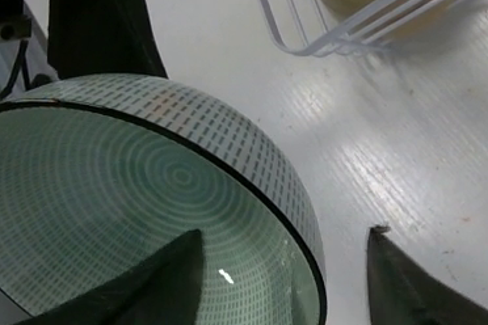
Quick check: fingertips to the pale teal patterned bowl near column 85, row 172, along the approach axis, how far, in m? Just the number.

0.025

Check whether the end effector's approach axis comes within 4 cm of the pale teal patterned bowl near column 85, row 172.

no

